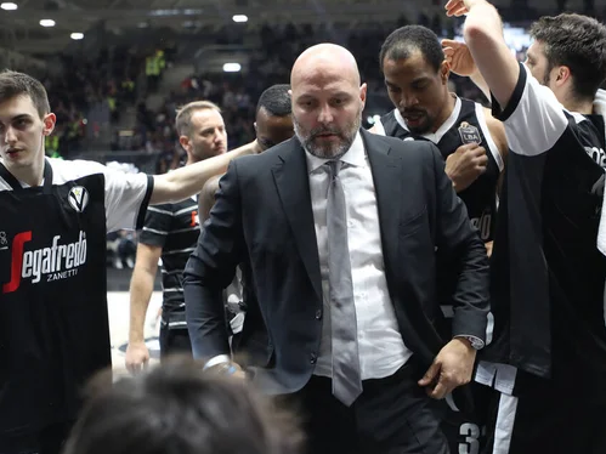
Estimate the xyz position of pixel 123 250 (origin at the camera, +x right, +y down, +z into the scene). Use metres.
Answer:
(-3.90, 0.51, 19.30)

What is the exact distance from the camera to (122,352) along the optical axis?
988cm

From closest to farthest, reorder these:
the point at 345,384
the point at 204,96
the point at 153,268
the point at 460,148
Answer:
the point at 345,384
the point at 460,148
the point at 153,268
the point at 204,96

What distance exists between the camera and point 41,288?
3.40m

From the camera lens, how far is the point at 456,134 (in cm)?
352

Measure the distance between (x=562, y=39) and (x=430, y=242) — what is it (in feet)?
2.90

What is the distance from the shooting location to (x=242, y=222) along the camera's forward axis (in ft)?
9.27

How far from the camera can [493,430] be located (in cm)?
309

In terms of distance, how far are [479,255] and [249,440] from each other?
2070mm

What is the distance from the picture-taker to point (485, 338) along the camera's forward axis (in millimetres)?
2787

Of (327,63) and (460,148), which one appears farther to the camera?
(460,148)

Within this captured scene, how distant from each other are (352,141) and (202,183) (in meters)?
1.10

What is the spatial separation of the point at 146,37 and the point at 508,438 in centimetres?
3050

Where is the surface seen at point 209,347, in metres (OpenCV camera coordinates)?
(-0.29, 0.37, 2.74)

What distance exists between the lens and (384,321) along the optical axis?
269 centimetres

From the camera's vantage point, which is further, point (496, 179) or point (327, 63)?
point (496, 179)

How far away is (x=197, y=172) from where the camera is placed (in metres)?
3.72

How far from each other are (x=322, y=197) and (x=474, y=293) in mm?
567

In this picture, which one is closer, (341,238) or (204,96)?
(341,238)

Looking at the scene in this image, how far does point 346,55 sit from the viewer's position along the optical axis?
2.79 m

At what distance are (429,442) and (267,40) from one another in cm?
2786

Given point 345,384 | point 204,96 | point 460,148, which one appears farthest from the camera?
point 204,96

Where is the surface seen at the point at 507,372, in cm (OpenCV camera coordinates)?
(70, 49, 300)
